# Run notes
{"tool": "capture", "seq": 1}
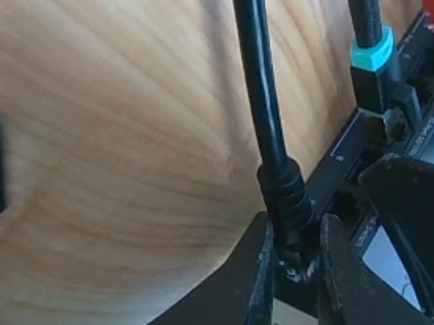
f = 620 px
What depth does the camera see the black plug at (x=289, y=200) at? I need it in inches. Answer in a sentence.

The camera is 5.4 inches from the black plug at (x=289, y=200).

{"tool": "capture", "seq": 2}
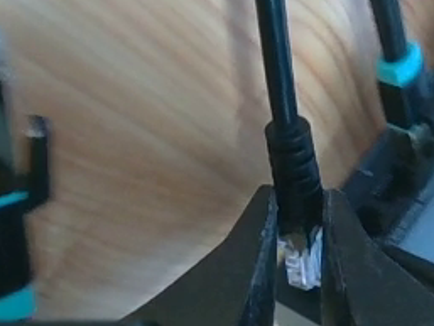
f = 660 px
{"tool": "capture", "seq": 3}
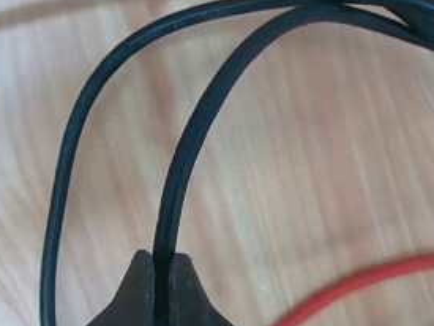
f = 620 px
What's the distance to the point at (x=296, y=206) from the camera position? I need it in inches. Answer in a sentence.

Its depth is about 9.6 inches.

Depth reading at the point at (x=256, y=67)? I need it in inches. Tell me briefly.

9.2 inches, roughly.

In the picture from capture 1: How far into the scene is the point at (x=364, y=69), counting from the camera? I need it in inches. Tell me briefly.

Roughly 5.9 inches from the viewpoint.

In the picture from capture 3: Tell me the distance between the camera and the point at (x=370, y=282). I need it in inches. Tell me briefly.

10.0 inches or so.

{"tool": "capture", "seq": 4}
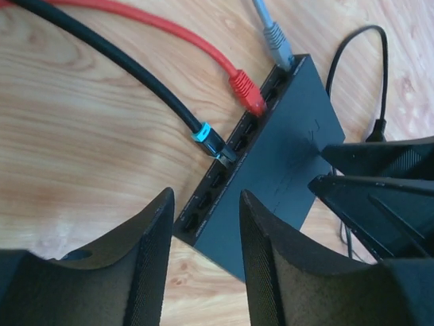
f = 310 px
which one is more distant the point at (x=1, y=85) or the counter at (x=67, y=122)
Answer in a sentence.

That's the counter at (x=67, y=122).

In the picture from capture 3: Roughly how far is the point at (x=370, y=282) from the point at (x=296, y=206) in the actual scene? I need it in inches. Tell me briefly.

Estimated: 1.8 inches.

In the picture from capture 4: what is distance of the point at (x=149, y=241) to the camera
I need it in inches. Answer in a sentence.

The point at (x=149, y=241) sits about 3.4 inches away.

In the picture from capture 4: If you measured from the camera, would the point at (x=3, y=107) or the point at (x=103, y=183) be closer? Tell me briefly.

Closer: the point at (x=3, y=107)

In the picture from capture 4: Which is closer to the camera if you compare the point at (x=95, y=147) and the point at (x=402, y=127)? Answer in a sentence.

The point at (x=95, y=147) sits closer.

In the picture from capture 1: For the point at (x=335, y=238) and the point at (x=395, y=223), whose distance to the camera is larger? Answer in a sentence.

The point at (x=395, y=223) is deeper.

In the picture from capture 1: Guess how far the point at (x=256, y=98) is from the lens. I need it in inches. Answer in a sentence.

I'd say 4.8 inches.

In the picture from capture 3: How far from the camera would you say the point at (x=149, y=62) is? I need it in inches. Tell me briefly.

8.8 inches or so.

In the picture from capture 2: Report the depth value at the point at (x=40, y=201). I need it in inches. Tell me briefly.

Looks like 4.4 inches.

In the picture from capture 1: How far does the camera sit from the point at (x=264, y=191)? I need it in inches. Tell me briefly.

Around 5.4 inches.

